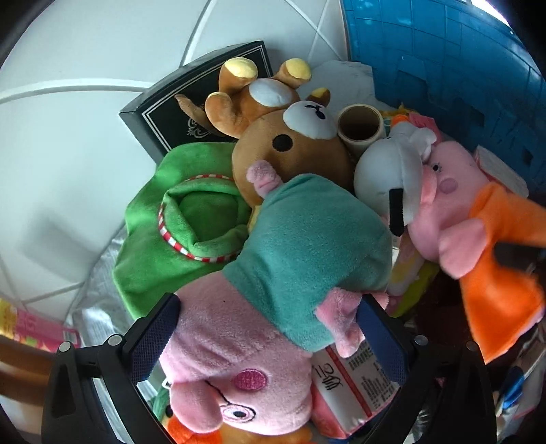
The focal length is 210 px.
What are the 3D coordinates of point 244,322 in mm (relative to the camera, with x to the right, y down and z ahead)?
(-12, 42, 92)

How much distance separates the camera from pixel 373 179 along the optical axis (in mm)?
124

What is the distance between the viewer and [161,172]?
0.650 ft

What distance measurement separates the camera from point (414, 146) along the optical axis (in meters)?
0.118

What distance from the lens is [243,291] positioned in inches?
3.92

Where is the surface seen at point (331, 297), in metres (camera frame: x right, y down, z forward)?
(0.027, 0.028, 0.087)

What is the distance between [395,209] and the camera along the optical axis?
4.21 inches

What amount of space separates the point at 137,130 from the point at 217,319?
313 millimetres

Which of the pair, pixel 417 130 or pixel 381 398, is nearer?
pixel 381 398

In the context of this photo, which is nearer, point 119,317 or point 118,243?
point 119,317

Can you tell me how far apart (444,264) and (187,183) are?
0.731 ft

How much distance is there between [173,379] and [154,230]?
0.392 feet

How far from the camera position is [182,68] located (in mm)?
265

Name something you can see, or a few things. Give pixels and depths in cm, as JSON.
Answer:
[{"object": "teal shirt", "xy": [300, 246], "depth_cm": 9.5}, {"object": "brown bear plush", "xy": [293, 150], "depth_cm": 13.6}, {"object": "red-and-white carton", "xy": [348, 376], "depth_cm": 10.9}]

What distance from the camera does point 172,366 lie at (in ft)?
0.287

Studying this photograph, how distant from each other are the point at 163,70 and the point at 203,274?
15.57 inches

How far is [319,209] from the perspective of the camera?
0.102 metres

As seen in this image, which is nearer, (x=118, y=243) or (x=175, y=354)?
(x=175, y=354)
